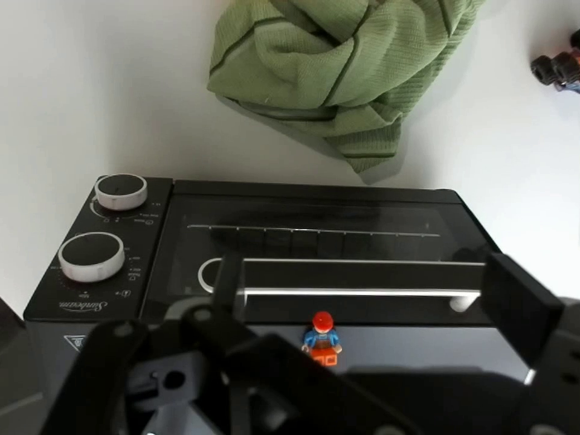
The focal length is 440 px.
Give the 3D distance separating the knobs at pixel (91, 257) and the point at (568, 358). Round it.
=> Approx. 11 inches
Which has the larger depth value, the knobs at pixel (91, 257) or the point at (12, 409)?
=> The point at (12, 409)
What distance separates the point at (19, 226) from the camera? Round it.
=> Approx. 18 inches
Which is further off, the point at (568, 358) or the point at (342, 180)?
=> The point at (342, 180)
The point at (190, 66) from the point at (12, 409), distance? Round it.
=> Approx. 62 inches
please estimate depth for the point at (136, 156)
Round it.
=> Approx. 17 inches
